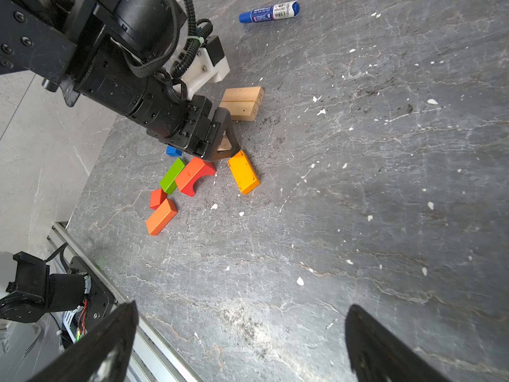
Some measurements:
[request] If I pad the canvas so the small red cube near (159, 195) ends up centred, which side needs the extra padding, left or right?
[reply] left
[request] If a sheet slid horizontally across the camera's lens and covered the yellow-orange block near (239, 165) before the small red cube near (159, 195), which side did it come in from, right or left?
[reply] right
